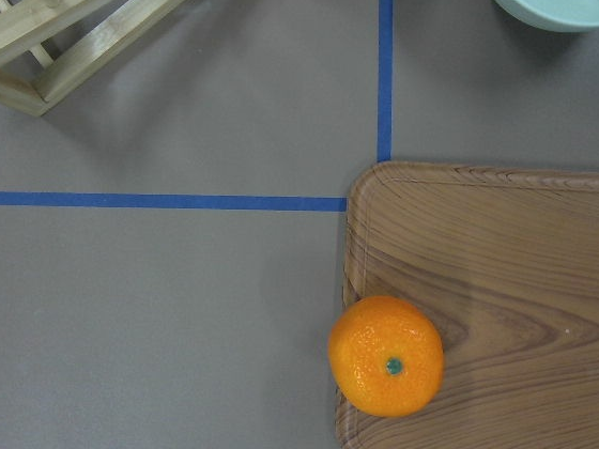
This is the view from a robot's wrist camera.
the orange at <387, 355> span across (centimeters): 6.6
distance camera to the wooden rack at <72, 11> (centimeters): 28.9
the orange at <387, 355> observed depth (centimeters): 28.8
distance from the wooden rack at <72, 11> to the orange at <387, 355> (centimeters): 27.1
